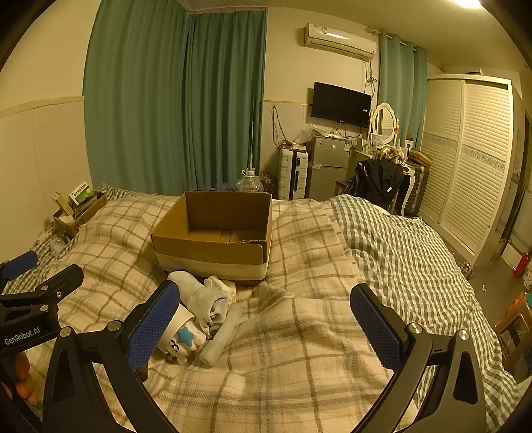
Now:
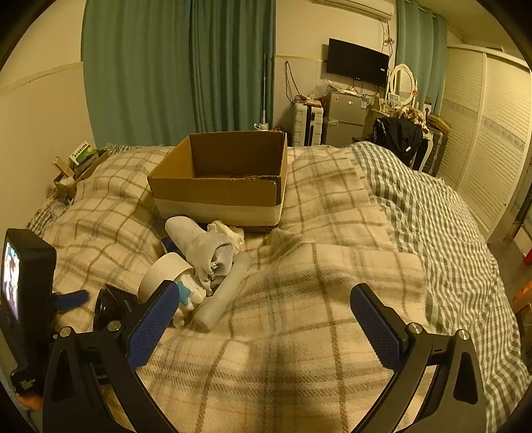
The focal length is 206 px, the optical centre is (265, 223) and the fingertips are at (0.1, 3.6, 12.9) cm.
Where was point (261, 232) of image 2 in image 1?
[250, 285]
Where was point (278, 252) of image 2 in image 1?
[265, 303]
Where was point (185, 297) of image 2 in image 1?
[189, 339]
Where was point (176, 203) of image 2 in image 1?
[176, 258]
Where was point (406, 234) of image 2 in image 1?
[377, 281]
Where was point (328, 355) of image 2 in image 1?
[304, 380]
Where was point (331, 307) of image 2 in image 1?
[306, 347]
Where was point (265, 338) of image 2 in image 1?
[258, 370]
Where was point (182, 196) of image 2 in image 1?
[182, 253]
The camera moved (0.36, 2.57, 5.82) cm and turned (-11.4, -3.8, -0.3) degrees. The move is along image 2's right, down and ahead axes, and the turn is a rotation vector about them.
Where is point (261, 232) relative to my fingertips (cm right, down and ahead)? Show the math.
Match in image 1: (250, 285)
Lens distortion: too large to triangulate
Depth by eye ≈ 35.2 cm
Right of the camera = (x − centre x) × depth ÷ focal length = (261 − 265) × 35.2 ÷ 206 = -0.7 cm
Down from the camera = (y − centre y) × depth ÷ focal length = (232 − 223) × 35.2 ÷ 206 = 1.5 cm
Offset = (right, down, depth) − fingertips = (-0.7, 1.5, 35.2) − (0.1, 3.6, 12.9) = (-0.8, -2.1, 22.3) cm
Between the fingers? no
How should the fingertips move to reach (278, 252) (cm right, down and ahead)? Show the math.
Match in image 1: (265, 303)
Lens distortion: small
Without the rotation = (265, 303) rotated by (11.4, 3.8, 0.3) degrees = (278, 259)
Parallax in y = 259 − 252 = 7 px, too small to triangulate
Depth by eye ≈ 27.1 cm
Right of the camera = (x − centre x) × depth ÷ focal length = (278 − 265) × 27.1 ÷ 206 = 1.7 cm
Down from the camera = (y − centre y) × depth ÷ focal length = (252 − 223) × 27.1 ÷ 206 = 3.8 cm
Offset = (right, down, depth) − fingertips = (1.7, 3.8, 27.1) − (0.1, 3.6, 12.9) = (1.6, 0.2, 14.2) cm
Between the fingers? no
